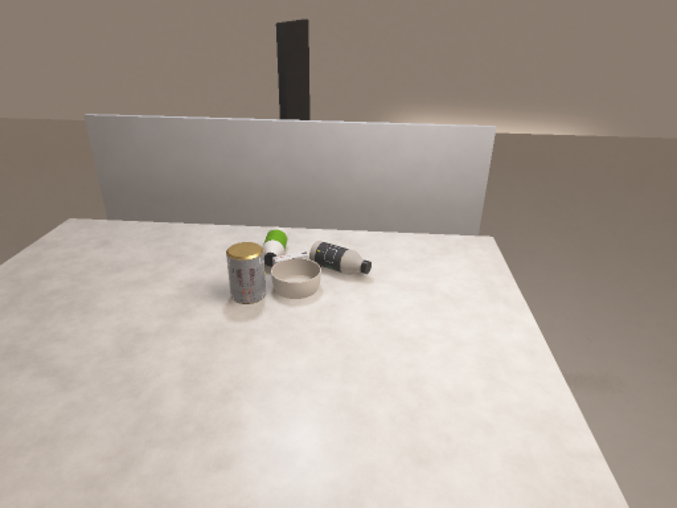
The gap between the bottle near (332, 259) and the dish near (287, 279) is 37 mm.
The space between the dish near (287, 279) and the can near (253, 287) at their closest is 15 mm.
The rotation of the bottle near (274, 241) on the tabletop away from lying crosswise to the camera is 89°.
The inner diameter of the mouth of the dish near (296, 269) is 103 mm.
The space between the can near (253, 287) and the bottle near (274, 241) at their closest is 72 mm.
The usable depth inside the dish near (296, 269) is 40 mm.
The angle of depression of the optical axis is 27°.
